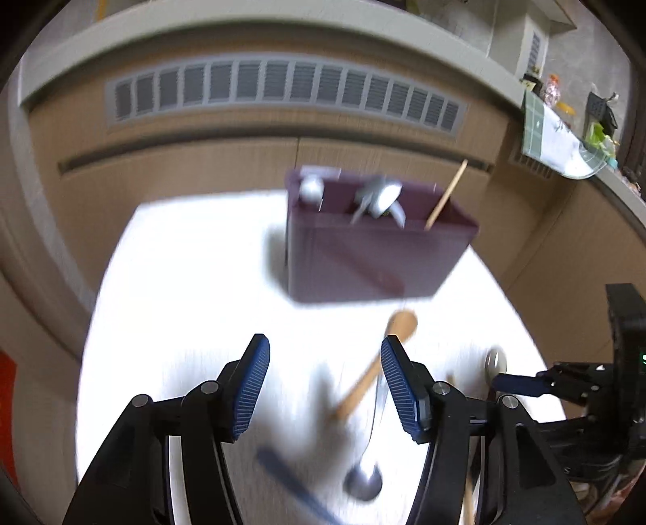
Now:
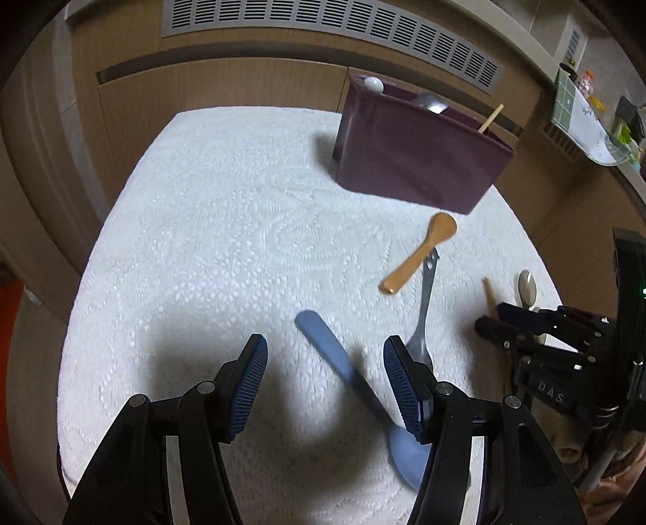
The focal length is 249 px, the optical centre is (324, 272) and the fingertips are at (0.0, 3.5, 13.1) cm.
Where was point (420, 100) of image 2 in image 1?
[368, 190]
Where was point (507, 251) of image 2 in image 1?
[474, 330]
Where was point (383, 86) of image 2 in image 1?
[323, 188]
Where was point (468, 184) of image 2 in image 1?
[432, 263]
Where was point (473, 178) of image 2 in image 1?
[437, 255]
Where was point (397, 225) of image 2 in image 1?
[353, 335]
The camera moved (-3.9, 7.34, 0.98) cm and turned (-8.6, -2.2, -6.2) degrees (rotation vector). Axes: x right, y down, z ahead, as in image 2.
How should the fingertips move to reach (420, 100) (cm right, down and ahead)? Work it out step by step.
Match in image 1: (368, 190)
Lens distortion: too large to triangulate
Depth ≈ 20.3 cm
Right of the camera ≈ 10.3 cm
Down from the camera ≈ -18.3 cm
From the fingertips = (right, down, depth) − fingertips = (10.3, -18.3, 20.3) − (0.0, 3.5, 13.1) = (10.3, -21.8, 7.2) cm
Between the fingers? no
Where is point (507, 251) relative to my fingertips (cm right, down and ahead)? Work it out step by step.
Match in image 1: (474, 330)
Lens distortion: too large to triangulate
Depth ≈ 24.9 cm
Right of the camera ≈ 23.0 cm
Down from the camera ≈ -2.7 cm
From the fingertips = (right, down, depth) − fingertips = (23.0, -2.7, 24.9) − (0.0, 3.5, 13.1) = (23.0, -6.2, 11.8) cm
Between the fingers? no
